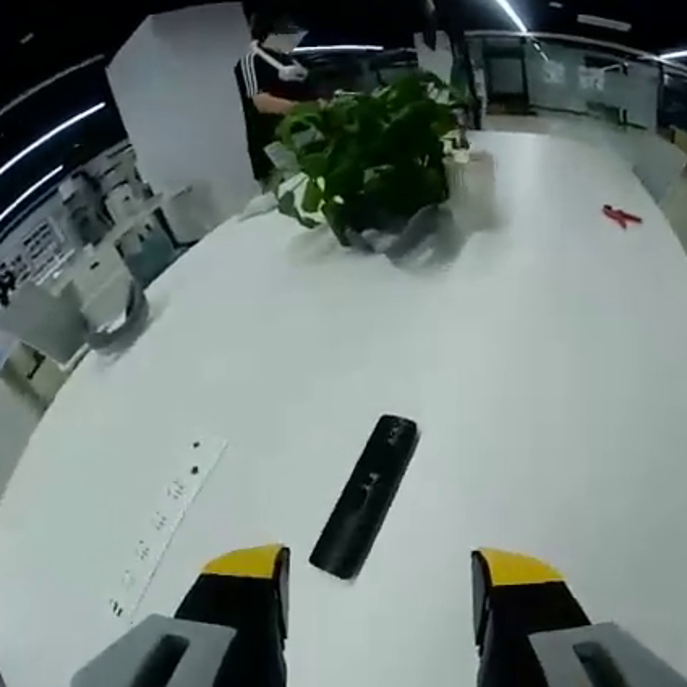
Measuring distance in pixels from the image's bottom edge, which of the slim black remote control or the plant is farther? the plant
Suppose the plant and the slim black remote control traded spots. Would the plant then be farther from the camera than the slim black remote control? no
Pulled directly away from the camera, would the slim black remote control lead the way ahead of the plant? no
